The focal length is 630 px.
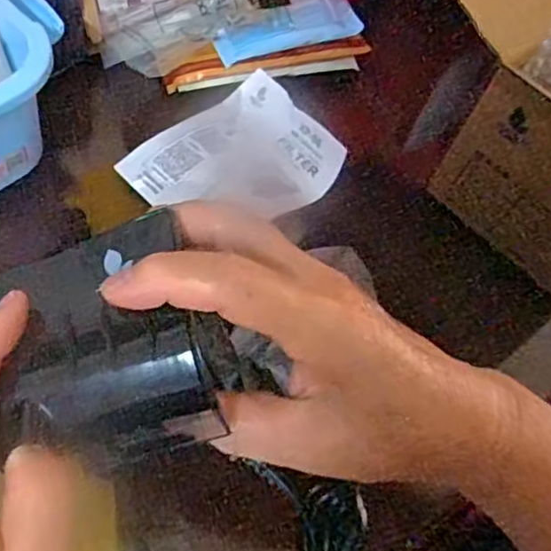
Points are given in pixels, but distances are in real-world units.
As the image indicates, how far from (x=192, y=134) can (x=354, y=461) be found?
0.261 m

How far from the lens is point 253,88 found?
45.8 centimetres

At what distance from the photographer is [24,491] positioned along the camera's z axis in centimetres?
21.1

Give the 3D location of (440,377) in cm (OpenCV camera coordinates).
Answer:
(5.9, 3.5, 25.7)

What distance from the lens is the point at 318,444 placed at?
0.246m

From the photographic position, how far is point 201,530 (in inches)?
14.42

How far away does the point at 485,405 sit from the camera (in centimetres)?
26.4

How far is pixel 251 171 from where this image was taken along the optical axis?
0.431 metres

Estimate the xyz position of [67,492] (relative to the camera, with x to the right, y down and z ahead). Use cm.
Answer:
(-7.0, 7.1, 21.9)

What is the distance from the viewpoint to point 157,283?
0.213m

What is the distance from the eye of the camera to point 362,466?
24.7cm

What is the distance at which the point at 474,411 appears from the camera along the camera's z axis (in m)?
0.259

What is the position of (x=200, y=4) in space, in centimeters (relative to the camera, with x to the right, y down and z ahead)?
(-5.7, -20.6, 45.1)

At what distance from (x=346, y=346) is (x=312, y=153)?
0.754 feet

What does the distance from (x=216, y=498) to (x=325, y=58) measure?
31.3 cm
